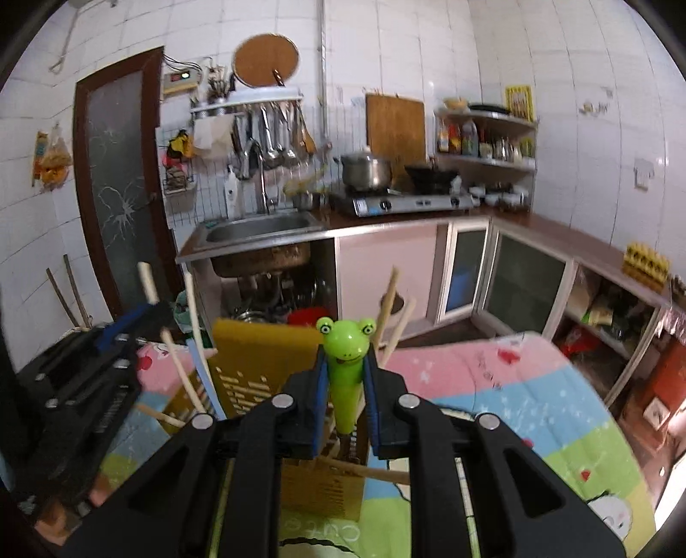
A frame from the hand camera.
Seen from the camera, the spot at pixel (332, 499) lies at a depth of 0.140 m.
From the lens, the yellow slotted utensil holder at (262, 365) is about 0.188 m away.
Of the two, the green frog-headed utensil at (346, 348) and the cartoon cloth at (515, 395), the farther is the cartoon cloth.
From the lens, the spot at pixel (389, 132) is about 1.433 m away.
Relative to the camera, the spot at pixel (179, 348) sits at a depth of 0.380 m.
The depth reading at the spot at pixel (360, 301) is 1.234 m.
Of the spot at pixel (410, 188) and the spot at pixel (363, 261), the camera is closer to the spot at pixel (363, 261).
